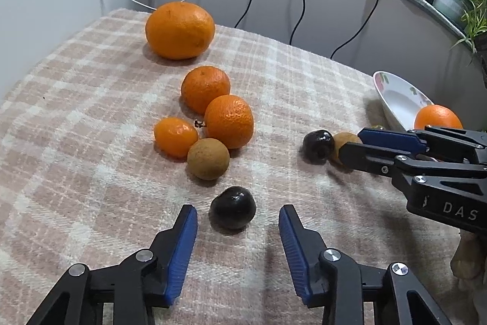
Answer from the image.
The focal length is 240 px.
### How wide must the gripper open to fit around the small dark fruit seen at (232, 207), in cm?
2.7

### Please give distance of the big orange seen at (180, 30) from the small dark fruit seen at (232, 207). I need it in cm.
16.9

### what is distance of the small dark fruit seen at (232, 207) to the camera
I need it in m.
0.116

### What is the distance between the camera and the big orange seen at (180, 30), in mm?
195

